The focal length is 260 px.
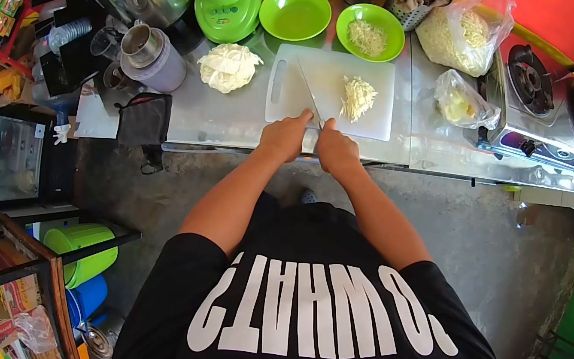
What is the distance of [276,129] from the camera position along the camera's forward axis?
0.51 metres

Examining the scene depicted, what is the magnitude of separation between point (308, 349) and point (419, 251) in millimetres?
252

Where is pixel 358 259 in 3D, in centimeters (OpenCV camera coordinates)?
(10.4, 12.0, 36.9)

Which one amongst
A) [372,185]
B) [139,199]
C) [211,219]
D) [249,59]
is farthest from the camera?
[139,199]

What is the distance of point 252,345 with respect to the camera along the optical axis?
19.2 centimetres

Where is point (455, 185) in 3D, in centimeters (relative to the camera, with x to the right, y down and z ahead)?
(101.3, 4.2, 135.5)

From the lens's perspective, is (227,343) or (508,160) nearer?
(227,343)

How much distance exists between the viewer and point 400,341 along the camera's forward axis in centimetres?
20.1

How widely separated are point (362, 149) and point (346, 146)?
12.3 cm

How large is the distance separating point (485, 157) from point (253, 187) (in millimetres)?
648

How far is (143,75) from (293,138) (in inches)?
14.13

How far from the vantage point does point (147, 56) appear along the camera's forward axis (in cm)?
46.7

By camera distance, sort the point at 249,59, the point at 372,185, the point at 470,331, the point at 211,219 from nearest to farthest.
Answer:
1. the point at 470,331
2. the point at 211,219
3. the point at 372,185
4. the point at 249,59

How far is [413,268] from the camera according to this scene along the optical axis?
33.6 cm

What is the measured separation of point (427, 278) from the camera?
311 millimetres

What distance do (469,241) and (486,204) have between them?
0.26 metres

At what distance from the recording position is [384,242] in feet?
1.27

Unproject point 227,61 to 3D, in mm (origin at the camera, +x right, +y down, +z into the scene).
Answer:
(-136, -260, 534)

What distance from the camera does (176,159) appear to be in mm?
1407

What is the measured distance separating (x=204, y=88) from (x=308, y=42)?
0.962 feet

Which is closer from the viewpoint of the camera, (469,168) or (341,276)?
(341,276)

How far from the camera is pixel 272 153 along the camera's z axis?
45.9cm

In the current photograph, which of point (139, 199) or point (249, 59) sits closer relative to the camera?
point (249, 59)
